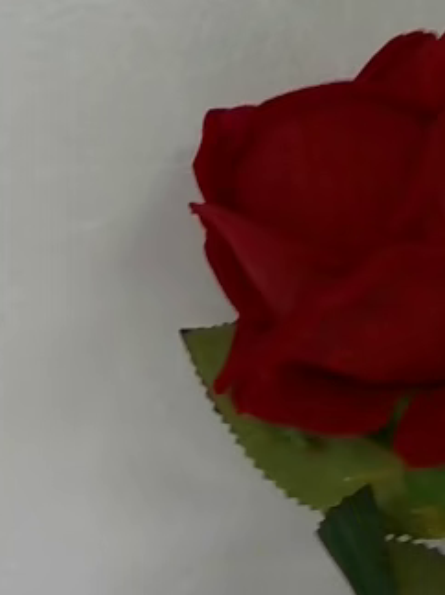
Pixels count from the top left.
<question>In three-dimensional space, how far apart are the point at x=113, y=391 and the point at x=319, y=437, in cm? Reply in plain English.</question>
<answer>A straight line from the point at x=113, y=391 to the point at x=319, y=437 would be 5.3 centimetres long.</answer>
<question>What distance separates the point at x=107, y=247 from the camera, in cm? Reply in plain English.</question>
<answer>The point at x=107, y=247 lies at roughly 18.2 centimetres from the camera.</answer>
<question>Find the real distance, not the image one, between the point at x=102, y=8 and the point at x=107, y=247. I need it in cm. Reply in plain English.</question>
<answer>The actual distance between the point at x=102, y=8 and the point at x=107, y=247 is close to 6.0 centimetres.</answer>
<question>What's the range from the camera to the point at x=319, y=437, in cm? Reply in plain English.</question>
<answer>The picture puts the point at x=319, y=437 at a depth of 16.5 centimetres.</answer>
<question>Tell me the distance from the viewpoint to the point at x=113, y=391. I need it in cm. Reply in plain English.</question>
<answer>The distance from the camera to the point at x=113, y=391 is 18.5 centimetres.</answer>
<question>Camera distance of the point at x=352, y=472, in cm? Reply in plain English.</question>
<answer>The range from the camera to the point at x=352, y=472 is 16.8 centimetres.</answer>
<question>Is the point at x=8, y=56 at less than 40 centimetres from the camera? True or false?</question>
<answer>true</answer>
